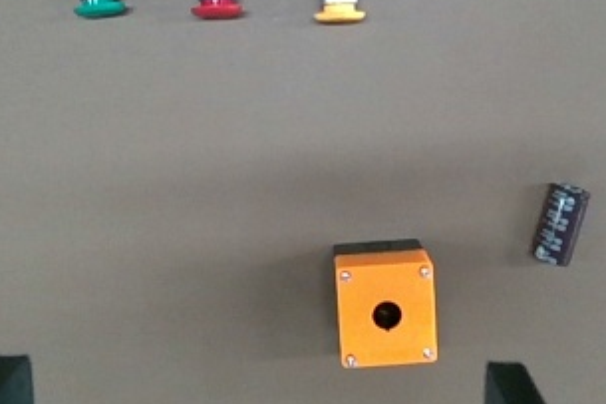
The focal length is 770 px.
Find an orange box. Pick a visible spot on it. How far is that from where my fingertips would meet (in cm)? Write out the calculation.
Where the fingertips would meet: at (266, 381), depth ≈ 16.4 cm
Orange box: at (384, 277), depth ≈ 56.9 cm
Ahead = object depth - fingertip depth = 56.9 - 16.4 = 40.5 cm
Right of the fingertips ≈ 6.1 cm
Down from the fingertips ≈ 7.1 cm
Total distance = √(ahead² + right² + down²) = √(40.5² + 6.1² + 7.1²) = 41.6 cm
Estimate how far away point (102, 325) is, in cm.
63.2
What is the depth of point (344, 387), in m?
0.64
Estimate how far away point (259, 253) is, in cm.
62.9
